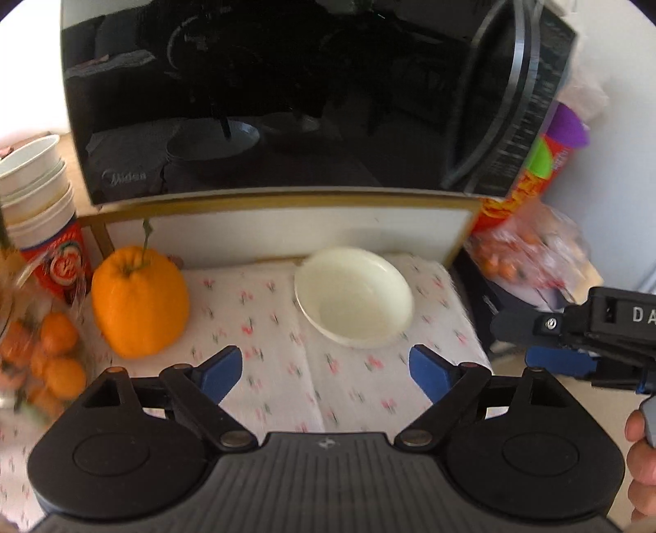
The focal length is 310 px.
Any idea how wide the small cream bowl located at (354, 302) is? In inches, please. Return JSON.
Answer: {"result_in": 5}
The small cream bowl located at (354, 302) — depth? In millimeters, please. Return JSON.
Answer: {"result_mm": 328}
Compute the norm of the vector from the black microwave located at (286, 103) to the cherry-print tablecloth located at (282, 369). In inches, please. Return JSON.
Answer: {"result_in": 9}
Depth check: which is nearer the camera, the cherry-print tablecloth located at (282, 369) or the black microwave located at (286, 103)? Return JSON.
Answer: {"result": "black microwave"}
